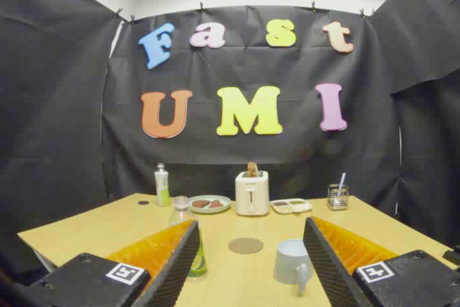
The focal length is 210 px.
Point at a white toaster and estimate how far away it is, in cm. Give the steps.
Location: (252, 193)
Opposite edges: (235, 193), (268, 193)
Size in pixels = 268 - 235 = 33 px
Real size ≈ 12.5 cm
Distance = focal length × real size / size in pixels = 210 × 12.5 / 33 = 79.5 cm
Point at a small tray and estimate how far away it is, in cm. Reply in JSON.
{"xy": [291, 205], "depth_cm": 83.3}
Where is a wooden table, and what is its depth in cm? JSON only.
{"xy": [234, 289], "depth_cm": 28.9}
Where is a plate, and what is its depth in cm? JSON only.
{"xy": [210, 203], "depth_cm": 86.8}
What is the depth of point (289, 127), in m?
1.104
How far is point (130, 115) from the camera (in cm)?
108.7
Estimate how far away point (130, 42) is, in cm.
113.2
